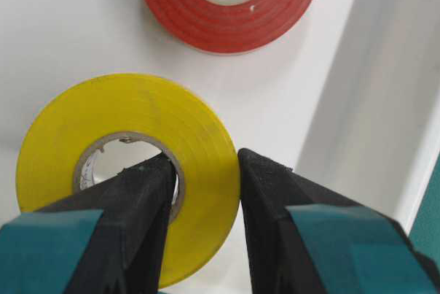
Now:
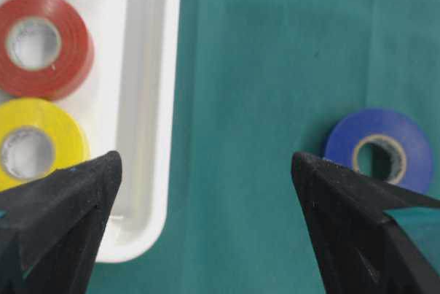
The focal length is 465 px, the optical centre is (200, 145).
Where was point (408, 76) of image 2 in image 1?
out of view
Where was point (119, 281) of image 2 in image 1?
out of view
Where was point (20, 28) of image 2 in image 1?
out of view
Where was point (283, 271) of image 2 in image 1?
out of view
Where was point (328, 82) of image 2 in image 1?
out of view
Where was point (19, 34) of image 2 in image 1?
out of view
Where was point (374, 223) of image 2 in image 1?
on the gripper
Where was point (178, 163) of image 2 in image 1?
hidden
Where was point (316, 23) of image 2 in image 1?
out of view
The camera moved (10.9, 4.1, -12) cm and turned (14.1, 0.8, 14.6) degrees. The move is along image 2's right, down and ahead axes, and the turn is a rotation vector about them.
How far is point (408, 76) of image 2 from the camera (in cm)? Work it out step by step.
Match in image 1: out of view, so can't triangulate
Estimated depth ≈ 34.2 cm
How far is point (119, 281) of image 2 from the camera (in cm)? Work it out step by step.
Match in image 1: out of view, so can't triangulate
Estimated depth ≈ 31.9 cm
